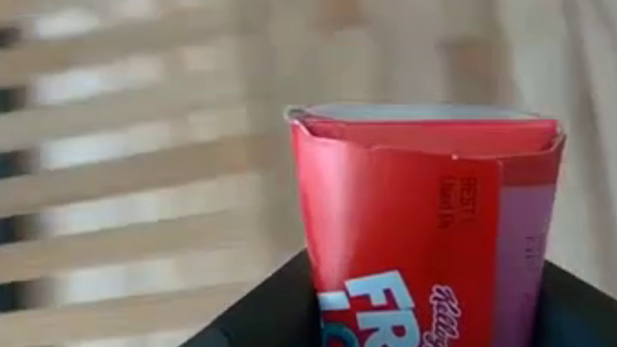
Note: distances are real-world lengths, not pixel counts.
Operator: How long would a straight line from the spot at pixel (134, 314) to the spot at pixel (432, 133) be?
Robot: 18.2 cm
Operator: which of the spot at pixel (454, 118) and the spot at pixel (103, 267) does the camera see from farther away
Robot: the spot at pixel (103, 267)
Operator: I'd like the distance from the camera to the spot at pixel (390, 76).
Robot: 37.8 cm
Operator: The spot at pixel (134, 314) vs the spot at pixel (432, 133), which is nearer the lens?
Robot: the spot at pixel (432, 133)
